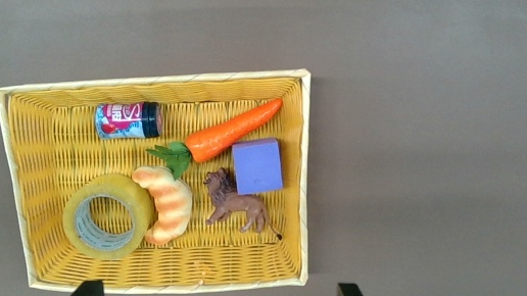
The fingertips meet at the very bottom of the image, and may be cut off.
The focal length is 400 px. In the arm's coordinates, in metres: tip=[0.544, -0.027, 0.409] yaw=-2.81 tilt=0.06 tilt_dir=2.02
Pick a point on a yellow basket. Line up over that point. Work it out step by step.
Yellow basket: at (157, 80)
Spot straight below the gripper: (237, 145)
Error right in the picture ≈ -0.096 m
Error up in the picture ≈ 0.085 m
Picture right, in the arm's axes = (cos(yaw), sin(yaw)) = (cos(-2.81), sin(-2.81)) = (-0.946, -0.326)
Picture up, in the arm's axes = (-sin(yaw), cos(yaw)) = (0.326, -0.946)
Move = error right × picture right + error up × picture up = -0.096 × (-0.946, -0.326) + 0.085 × (0.326, -0.946) = (0.119, -0.049) m
New position = tip + move = (0.544, -0.027) + (0.119, -0.049) = (0.663, -0.076) m
Distance to move = √(0.119² + (-0.049)²) = 0.129 m
Lined up to begin with (within 0.02 m)? 0.129 ≥ 0.02, so no
